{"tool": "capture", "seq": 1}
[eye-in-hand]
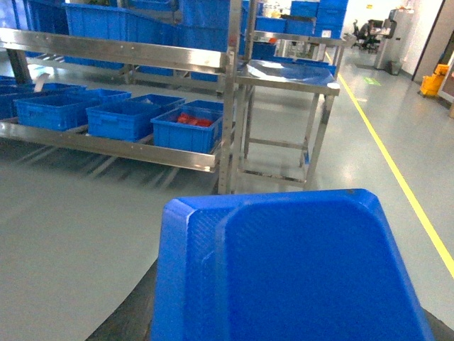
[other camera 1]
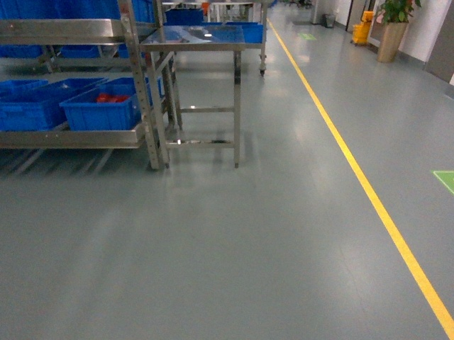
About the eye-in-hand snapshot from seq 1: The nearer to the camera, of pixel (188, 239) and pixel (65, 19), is pixel (188, 239).
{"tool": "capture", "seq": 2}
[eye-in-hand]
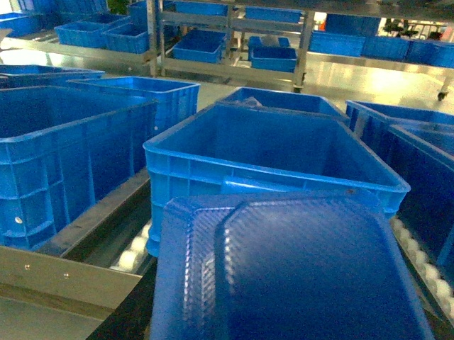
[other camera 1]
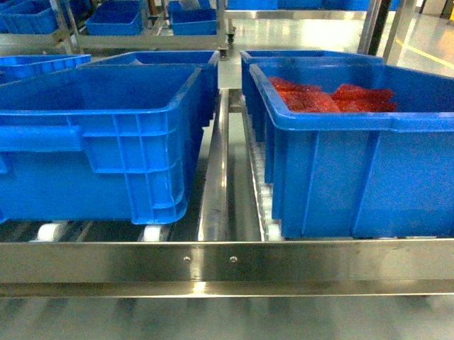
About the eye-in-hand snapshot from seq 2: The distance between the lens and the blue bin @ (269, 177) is 0.32 m.
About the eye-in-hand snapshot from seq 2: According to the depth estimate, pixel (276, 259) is 0.07 m from the camera.
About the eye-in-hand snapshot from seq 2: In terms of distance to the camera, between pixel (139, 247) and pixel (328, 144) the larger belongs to pixel (328, 144).
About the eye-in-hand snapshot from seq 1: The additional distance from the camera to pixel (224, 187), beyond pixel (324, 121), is 0.28 m.
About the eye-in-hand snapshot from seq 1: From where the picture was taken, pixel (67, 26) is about 1.62 m away.
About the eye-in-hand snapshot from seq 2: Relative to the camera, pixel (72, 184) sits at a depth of 0.44 m.
